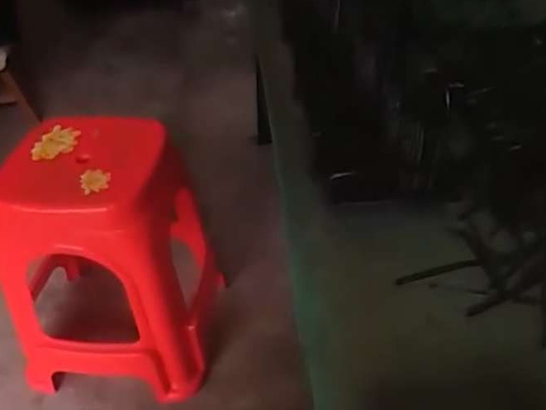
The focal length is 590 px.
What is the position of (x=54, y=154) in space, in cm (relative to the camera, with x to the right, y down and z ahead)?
(-42.3, -9.7, 112.5)

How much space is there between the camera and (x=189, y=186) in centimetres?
128.8

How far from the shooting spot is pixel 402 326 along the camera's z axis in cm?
59.2

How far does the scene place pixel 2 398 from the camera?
1.262 meters

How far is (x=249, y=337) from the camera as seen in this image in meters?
1.349

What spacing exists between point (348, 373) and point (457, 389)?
0.098 m

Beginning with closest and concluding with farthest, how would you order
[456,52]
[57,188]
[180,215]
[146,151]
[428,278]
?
[428,278] → [456,52] → [57,188] → [146,151] → [180,215]

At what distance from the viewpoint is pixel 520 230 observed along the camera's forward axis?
66.7cm

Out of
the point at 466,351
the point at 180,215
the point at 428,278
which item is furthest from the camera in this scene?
the point at 180,215

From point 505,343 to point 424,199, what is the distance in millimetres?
184

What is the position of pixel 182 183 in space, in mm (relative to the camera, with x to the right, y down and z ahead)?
(-199, -46, 1282)

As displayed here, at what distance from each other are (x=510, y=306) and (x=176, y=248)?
969 millimetres

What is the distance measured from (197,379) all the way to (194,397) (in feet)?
0.154

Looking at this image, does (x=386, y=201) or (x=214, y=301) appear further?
(x=214, y=301)

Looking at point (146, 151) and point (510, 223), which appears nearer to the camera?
point (510, 223)

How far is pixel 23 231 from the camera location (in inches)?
40.26

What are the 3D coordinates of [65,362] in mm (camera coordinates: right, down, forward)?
(-413, 314, 1157)

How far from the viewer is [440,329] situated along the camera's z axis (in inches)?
23.02

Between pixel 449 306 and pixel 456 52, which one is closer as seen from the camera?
pixel 449 306

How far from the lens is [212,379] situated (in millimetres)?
1311

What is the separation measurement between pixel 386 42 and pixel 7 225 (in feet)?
2.326

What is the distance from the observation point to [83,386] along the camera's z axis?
4.045 ft

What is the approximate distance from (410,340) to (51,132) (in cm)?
83.9
